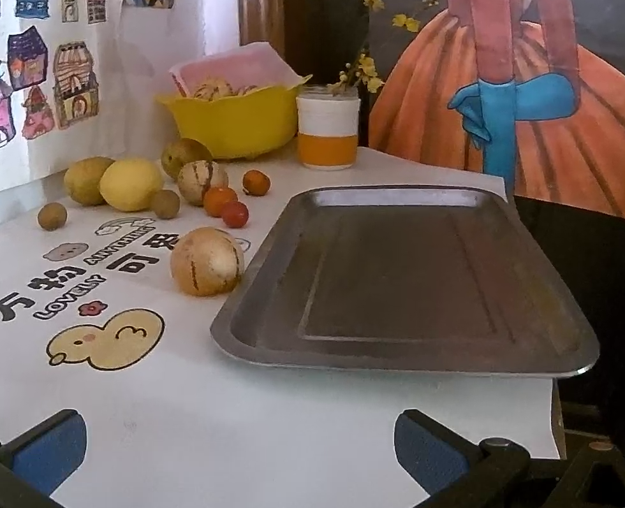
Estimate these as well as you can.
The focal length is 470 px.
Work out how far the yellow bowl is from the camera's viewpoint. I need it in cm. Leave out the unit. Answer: 59.3
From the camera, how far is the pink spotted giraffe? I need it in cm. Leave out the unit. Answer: pink spotted giraffe not visible
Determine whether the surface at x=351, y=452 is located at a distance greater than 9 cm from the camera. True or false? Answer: true
